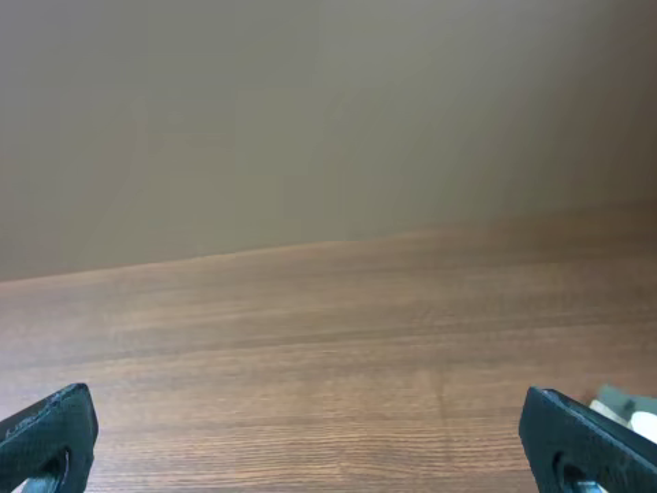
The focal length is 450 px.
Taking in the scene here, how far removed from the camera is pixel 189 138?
0.57 m

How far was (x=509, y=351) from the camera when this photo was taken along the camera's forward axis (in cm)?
37.5

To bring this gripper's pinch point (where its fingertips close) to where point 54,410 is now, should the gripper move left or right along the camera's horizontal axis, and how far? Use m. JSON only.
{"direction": "left", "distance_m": 0.047}

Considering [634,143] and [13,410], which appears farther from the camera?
[634,143]

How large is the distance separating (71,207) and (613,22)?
28.55 inches

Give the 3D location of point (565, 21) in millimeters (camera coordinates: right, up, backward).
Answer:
(266, 253, -498)

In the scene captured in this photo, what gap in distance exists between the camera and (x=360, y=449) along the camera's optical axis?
30.9 cm

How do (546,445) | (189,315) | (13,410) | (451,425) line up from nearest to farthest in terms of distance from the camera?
(546,445), (451,425), (13,410), (189,315)

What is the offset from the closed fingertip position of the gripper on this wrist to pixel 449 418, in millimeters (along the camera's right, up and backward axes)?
(90, -90, -228)

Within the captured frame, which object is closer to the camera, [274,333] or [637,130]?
[274,333]

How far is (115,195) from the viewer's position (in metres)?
0.61

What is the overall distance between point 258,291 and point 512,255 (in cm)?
30.2

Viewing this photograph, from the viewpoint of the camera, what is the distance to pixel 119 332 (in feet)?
1.62

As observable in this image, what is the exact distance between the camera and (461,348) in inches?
15.26

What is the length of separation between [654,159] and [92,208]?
75.7 centimetres

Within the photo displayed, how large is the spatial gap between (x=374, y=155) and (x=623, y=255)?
303mm

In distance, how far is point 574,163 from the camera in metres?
0.57

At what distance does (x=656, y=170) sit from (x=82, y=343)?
2.395ft

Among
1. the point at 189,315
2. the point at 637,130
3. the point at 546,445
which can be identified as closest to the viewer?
the point at 546,445

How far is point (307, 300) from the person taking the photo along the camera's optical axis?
0.50 metres

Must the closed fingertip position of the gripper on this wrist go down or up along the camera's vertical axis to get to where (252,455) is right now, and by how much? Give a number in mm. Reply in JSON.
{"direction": "down", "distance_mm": 116}

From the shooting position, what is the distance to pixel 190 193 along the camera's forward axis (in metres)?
0.61

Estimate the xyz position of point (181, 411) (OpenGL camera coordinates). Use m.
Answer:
(-0.123, -0.138, -0.368)

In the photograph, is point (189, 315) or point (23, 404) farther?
point (189, 315)

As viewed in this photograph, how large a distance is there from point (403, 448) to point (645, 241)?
0.39 m

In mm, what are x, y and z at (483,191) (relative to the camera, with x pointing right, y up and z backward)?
(206, 74, -593)

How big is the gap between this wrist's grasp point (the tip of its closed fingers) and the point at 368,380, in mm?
287
